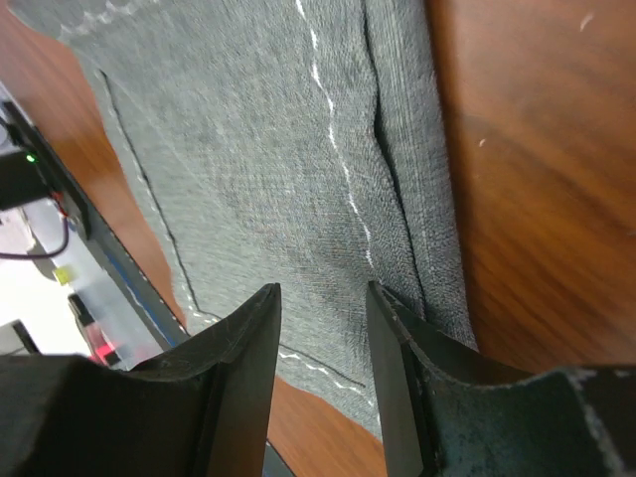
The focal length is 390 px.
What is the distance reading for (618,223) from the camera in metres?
0.087

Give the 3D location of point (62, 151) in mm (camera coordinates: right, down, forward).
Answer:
(-290, -103, 425)

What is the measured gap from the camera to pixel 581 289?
3.88 inches

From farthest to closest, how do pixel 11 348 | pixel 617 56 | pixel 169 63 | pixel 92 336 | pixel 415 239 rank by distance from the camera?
pixel 11 348, pixel 92 336, pixel 169 63, pixel 415 239, pixel 617 56

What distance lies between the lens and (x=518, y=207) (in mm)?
101

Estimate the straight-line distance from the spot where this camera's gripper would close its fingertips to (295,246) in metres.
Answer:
0.028

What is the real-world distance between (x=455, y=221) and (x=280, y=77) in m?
0.076

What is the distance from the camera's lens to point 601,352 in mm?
102

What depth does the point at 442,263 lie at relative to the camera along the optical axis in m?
0.120

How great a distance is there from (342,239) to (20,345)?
2.952m

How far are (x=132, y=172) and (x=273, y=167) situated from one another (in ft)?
0.543

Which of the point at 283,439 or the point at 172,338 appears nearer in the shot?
the point at 283,439

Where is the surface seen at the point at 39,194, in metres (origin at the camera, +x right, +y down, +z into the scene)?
(-0.347, -0.061, 0.467)

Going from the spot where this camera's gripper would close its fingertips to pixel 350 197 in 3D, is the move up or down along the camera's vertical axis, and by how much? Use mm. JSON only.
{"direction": "up", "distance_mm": 34}

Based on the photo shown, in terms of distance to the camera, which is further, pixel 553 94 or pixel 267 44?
pixel 267 44

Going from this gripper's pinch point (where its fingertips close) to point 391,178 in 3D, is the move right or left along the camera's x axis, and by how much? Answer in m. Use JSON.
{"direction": "right", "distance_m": 0.021}

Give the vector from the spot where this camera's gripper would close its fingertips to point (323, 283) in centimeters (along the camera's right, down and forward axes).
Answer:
(0.0, -0.1, 1.9)

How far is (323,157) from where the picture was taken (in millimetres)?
134

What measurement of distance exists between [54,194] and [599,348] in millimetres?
563

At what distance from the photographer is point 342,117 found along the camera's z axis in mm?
120

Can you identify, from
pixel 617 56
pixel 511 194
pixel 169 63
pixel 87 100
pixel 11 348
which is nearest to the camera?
pixel 617 56

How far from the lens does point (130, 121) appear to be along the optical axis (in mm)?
241

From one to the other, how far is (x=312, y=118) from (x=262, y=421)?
0.312 ft

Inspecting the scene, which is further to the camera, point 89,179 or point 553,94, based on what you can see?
point 89,179

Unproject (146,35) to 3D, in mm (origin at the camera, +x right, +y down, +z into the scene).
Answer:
(-82, -96, 178)

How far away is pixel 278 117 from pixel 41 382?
4.88 inches

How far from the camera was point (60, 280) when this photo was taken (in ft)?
2.735
